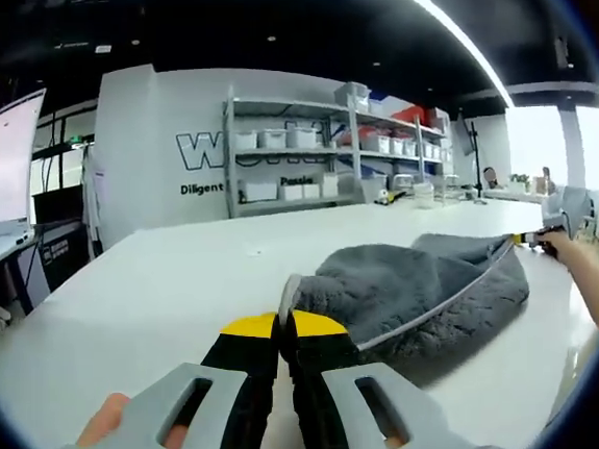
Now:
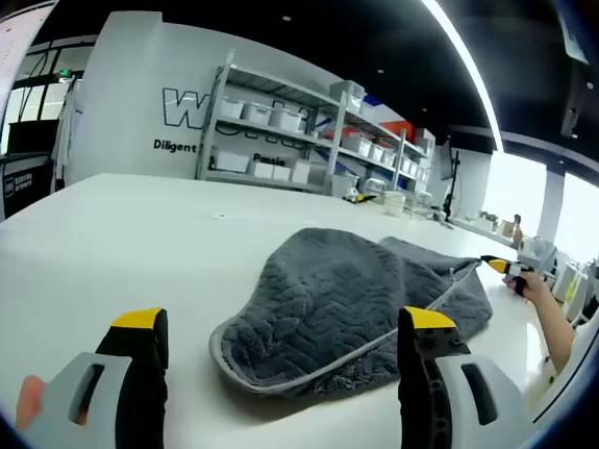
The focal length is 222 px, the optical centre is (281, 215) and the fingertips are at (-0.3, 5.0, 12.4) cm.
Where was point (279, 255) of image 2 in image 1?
[316, 280]
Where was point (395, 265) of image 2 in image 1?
[429, 262]
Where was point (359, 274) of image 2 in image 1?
[394, 282]
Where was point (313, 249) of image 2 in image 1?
[350, 266]
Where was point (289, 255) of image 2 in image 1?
[328, 275]
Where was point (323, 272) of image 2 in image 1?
[362, 285]
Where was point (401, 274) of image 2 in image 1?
[434, 272]
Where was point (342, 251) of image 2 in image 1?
[377, 263]
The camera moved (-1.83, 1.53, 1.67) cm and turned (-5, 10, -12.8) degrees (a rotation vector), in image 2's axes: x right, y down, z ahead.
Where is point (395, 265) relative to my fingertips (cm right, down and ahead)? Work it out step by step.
In image 1: (429, 262)
Lens distortion: too large to triangulate
Depth by eye ≈ 27.2 cm
Right of the camera ≈ 15.7 cm
Down from the camera ≈ 6.9 cm
From the fingertips = (right, down, depth) - fingertips = (15.7, 6.9, 27.2) - (-0.3, 5.0, 12.4) = (16.0, 1.9, 14.8) cm
Between the fingers? no
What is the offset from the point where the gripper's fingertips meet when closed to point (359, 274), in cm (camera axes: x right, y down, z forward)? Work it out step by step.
In image 1: (394, 282)
Lens distortion: too large to triangulate
Depth by eye ≈ 25.8 cm
Right of the camera ≈ 9.8 cm
Down from the camera ≈ 7.4 cm
From the fingertips = (right, down, depth) - fingertips = (9.8, 7.4, 25.8) - (-0.3, 5.0, 12.4) = (10.1, 2.4, 13.4) cm
Between the fingers? no
